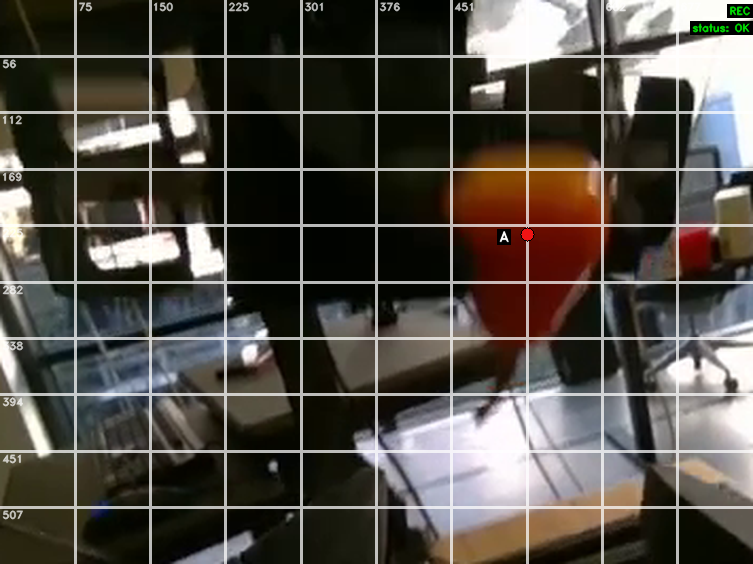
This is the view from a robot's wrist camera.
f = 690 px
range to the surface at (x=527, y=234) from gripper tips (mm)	41
